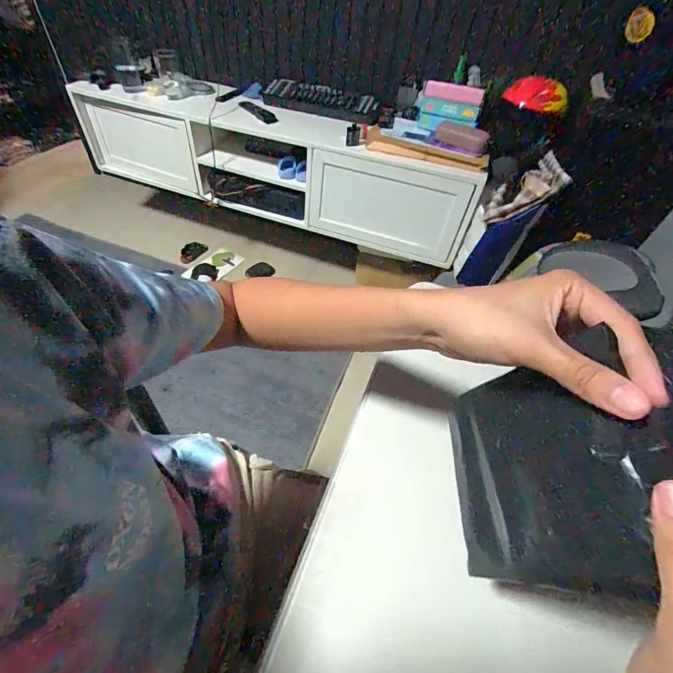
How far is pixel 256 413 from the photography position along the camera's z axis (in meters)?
1.220

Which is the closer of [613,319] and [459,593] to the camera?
[613,319]

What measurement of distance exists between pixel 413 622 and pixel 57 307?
356 mm

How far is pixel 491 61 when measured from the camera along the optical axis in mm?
1108

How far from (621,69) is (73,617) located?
152.5cm

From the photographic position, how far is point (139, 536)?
0.886 ft

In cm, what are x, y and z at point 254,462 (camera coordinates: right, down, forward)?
(-13.2, 19.4, 56.9)

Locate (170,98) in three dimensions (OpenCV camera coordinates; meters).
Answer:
(-0.656, -0.940, 1.307)

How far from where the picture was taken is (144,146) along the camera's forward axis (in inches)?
53.54

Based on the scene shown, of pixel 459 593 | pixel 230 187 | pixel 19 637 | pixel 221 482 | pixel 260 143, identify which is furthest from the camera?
pixel 230 187

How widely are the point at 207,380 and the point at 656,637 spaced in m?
1.242

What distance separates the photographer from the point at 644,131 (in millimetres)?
1003

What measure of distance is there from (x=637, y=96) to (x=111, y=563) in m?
1.508

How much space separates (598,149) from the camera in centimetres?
107.7

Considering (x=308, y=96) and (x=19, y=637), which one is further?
(x=308, y=96)

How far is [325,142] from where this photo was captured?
1.156 metres

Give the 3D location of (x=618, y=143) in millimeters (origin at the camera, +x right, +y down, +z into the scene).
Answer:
(835, -581, 1059)

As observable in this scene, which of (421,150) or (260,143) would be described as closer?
(421,150)

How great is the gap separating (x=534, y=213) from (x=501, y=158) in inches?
10.27

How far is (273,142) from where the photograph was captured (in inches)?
47.82

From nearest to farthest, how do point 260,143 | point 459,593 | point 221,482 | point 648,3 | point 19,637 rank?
point 19,637 → point 459,593 → point 221,482 → point 648,3 → point 260,143

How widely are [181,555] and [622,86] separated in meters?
1.480

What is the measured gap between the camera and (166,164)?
140.7 cm
